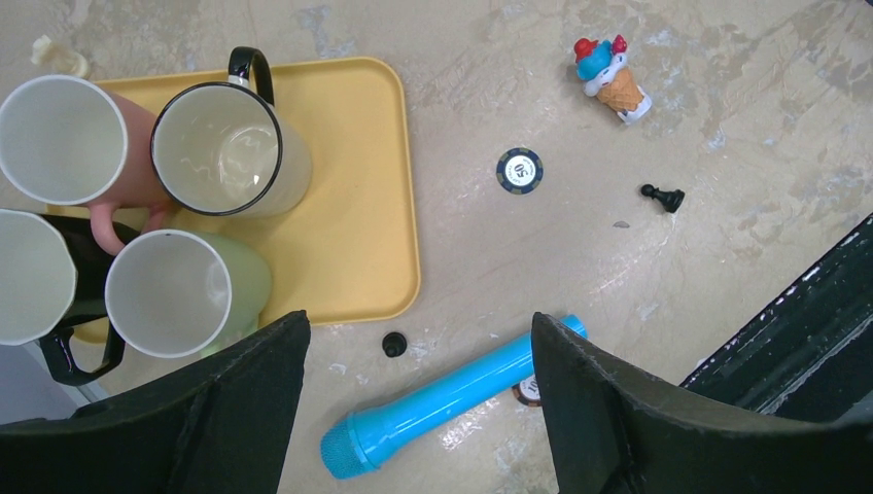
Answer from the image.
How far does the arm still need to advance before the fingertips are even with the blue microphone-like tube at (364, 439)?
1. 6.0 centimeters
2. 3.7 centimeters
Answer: 2
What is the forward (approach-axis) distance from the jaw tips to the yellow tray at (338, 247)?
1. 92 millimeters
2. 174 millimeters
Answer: 2
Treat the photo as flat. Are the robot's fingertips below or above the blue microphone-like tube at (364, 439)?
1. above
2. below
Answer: 1
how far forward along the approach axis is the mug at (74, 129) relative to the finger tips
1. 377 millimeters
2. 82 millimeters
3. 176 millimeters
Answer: 3
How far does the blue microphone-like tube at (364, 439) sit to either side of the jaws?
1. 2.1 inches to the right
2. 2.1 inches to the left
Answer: 2
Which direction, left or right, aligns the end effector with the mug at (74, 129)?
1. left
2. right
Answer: 1
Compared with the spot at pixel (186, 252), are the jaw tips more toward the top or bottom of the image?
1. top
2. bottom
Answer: 2
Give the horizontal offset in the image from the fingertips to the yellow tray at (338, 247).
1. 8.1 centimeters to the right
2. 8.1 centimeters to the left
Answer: 2
